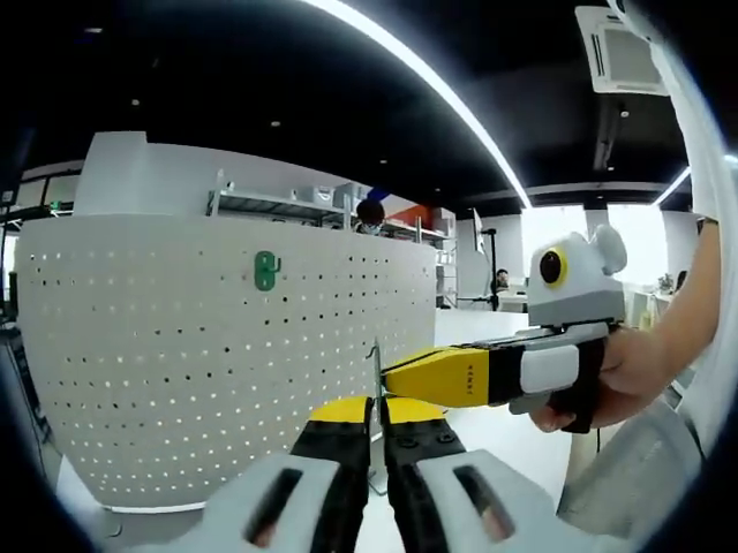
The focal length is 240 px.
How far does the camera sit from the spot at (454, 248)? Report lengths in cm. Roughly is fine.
~472 centimeters.
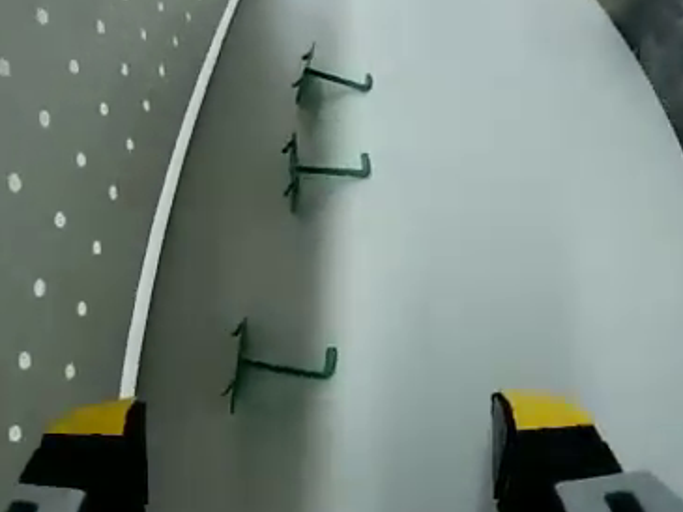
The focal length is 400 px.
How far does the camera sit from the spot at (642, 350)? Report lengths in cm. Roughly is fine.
~16 centimeters.
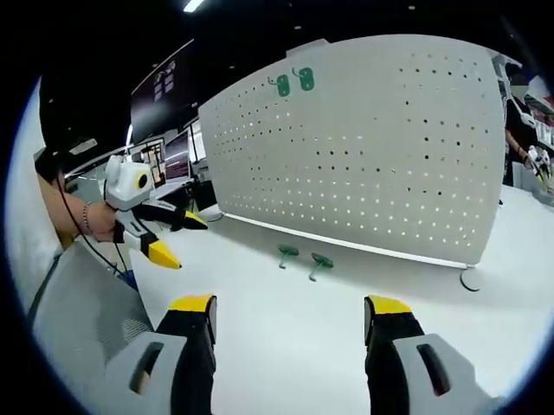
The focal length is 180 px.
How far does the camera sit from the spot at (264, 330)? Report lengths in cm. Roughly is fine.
~20 centimeters.
